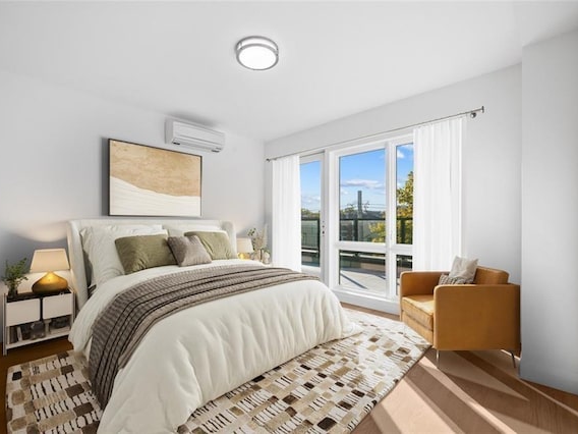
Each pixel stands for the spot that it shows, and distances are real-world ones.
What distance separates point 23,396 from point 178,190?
8.39ft

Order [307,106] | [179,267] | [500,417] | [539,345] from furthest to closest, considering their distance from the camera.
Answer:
[307,106] > [179,267] > [539,345] > [500,417]

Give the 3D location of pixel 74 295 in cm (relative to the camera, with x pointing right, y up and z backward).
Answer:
(-205, -75, -277)

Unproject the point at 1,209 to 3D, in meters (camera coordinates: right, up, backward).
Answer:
(-2.64, 0.07, -2.64)

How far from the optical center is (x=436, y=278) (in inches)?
114

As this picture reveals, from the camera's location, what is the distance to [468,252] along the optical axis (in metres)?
2.98

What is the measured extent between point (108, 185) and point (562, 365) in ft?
14.0

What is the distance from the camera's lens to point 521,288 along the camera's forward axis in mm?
2238

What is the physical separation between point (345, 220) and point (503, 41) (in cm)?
251

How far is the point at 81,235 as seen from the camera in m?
2.89

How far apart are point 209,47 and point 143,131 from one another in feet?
5.65

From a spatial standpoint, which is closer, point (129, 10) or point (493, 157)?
point (129, 10)

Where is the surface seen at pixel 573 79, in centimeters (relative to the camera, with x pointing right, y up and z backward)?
(188, 91, -206)

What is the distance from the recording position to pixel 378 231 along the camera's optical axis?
3.91 meters

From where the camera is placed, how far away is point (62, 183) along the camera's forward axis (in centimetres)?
300

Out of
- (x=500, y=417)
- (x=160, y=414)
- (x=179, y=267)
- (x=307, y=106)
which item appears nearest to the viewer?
(x=160, y=414)

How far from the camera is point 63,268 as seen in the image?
2.61m

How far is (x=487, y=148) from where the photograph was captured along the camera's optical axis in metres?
2.89

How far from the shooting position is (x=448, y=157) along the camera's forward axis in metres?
3.13

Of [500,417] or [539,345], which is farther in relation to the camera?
[539,345]

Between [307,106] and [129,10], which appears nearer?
[129,10]

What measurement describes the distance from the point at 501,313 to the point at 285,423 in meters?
1.77

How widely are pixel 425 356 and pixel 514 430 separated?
2.84 feet
